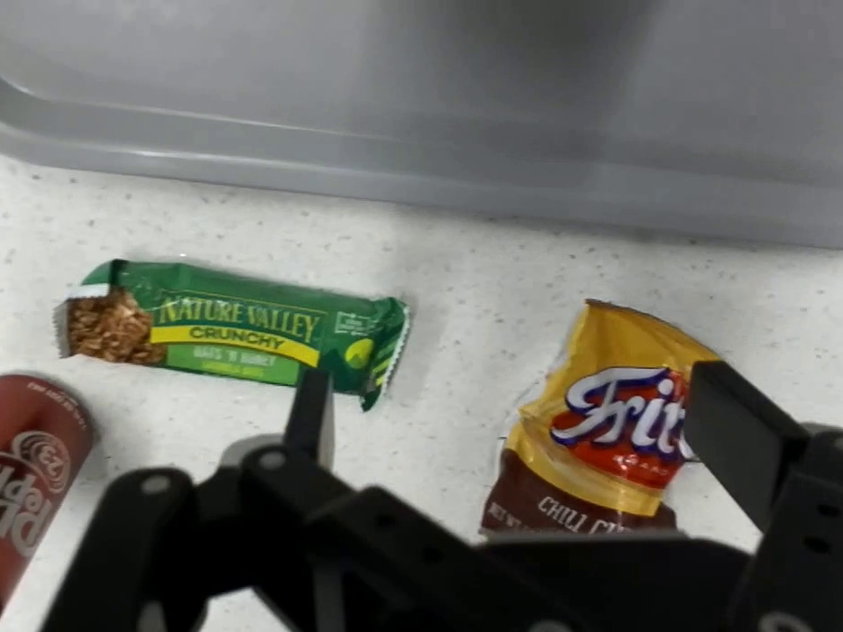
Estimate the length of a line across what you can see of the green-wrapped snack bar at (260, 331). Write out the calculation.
Real size ≈ 13.2 cm
Endpoints: (69, 297), (398, 357)
Size in pixels = √((398 - 69)² + (357 - 297)²) = 334 px
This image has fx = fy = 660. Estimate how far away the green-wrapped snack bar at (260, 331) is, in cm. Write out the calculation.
Depth = focal length × real size / size in pixels = 660 × 13.2 / 334 = 26.1 cm
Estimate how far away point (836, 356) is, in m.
0.309
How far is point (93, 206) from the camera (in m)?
0.258
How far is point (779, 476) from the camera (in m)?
0.123
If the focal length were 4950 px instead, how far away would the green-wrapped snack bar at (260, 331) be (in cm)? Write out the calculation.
Depth = focal length × real size / size in pixels = 4950 × 13.2 / 334 = 195.6 cm
